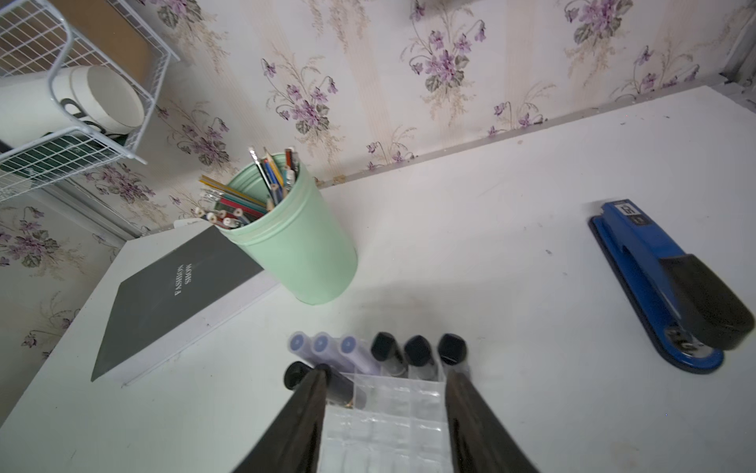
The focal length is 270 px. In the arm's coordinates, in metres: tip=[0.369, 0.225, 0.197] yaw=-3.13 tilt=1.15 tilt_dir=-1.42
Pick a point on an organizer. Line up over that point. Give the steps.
Organizer: pixel (75, 153)
Where the gripper would land: (444, 431)
Offset right in the picture ≈ -0.341 m
Offset up in the picture ≈ 0.221 m
Picture right, in the arm's axes = (cos(yaw), sin(yaw)) = (cos(-3.13), sin(-3.13)) = (-1.000, -0.012)
Picture up, in the arm's axes = (-sin(yaw), cos(yaw)) = (0.012, -1.000)
Move = offset right × picture right + offset up × picture up = -0.341 × (-1.000, -0.012) + 0.221 × (0.012, -1.000) = (0.344, -0.217) m
Target = tip + move = (0.369, 0.225) + (0.344, -0.217) = (0.713, 0.008) m
Length of the move = √(0.344² + (-0.217)²) = 0.407 m
Lined up before the move (within 0.02 m)? 0.407 ≥ 0.02, so no
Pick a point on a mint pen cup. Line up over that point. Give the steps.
Mint pen cup: pixel (297, 242)
Where the gripper would land: (444, 431)
Offset right in the picture ≈ -0.117 m
Offset up in the picture ≈ 0.145 m
Picture right, in the arm's axes = (cos(yaw), sin(yaw)) = (cos(-3.13), sin(-3.13)) = (-1.000, -0.012)
Picture up, in the arm's axes = (-sin(yaw), cos(yaw)) = (0.012, -1.000)
Move = offset right × picture right + offset up × picture up = -0.117 × (-1.000, -0.012) + 0.145 × (0.012, -1.000) = (0.119, -0.144) m
Target = tip + move = (0.369, 0.225) + (0.119, -0.144) = (0.488, 0.081) m
Length of the move = √(0.119² + (-0.144)²) = 0.187 m
Lined up before the move (within 0.02 m)? 0.187 ≥ 0.02, so no
